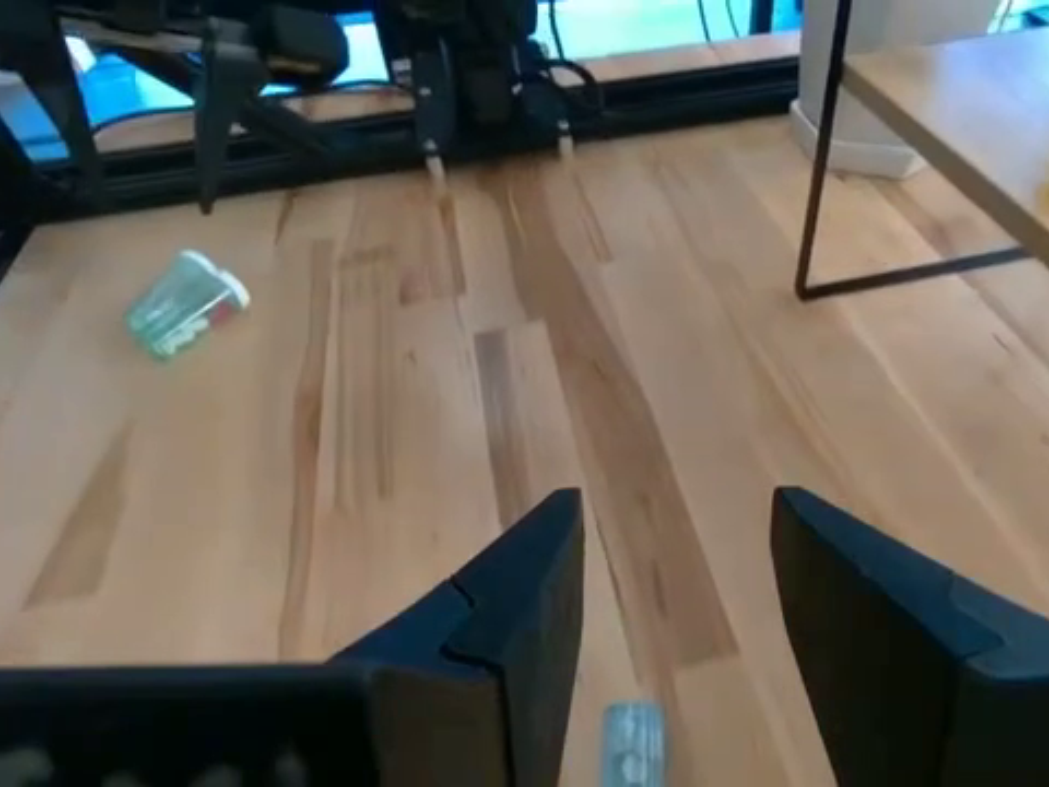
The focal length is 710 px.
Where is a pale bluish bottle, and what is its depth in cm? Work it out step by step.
Location: (197, 296)
Edge pixels: (146, 347), (224, 269)
Size in pixels = sqrt((224 - 146)**2 + (347 - 269)**2) = 110 px
Actual size ~ 6.5 cm
Distance from the camera = focal length * actual size / size in pixels = 710 * 6.5 / 110 = 42.0 cm
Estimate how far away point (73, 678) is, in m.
0.035
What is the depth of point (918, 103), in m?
0.302
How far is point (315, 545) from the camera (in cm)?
32.9
